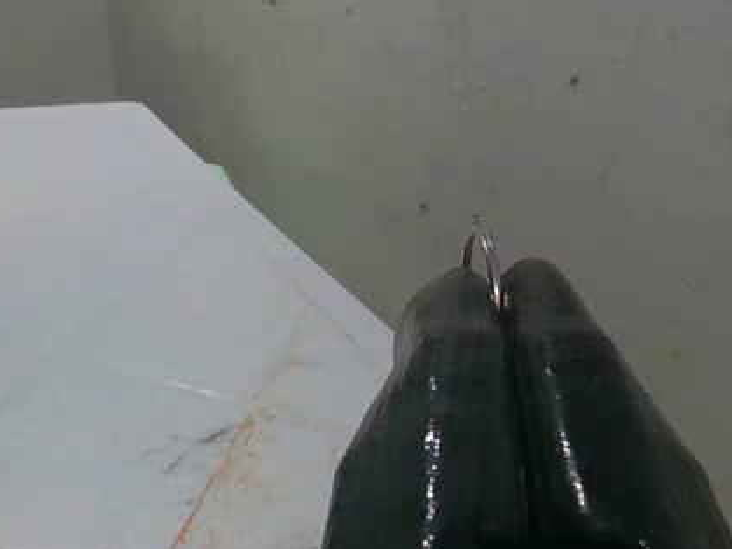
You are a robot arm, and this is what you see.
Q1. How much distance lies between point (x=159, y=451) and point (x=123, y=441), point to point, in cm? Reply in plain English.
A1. About 1.8 cm, straight-line.

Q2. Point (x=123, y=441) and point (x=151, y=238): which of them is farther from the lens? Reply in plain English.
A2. Point (x=151, y=238) is the farther one.

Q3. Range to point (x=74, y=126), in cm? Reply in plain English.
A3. I'd estimate 85.2 cm.

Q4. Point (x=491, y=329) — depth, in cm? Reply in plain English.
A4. Depth: 7.9 cm.

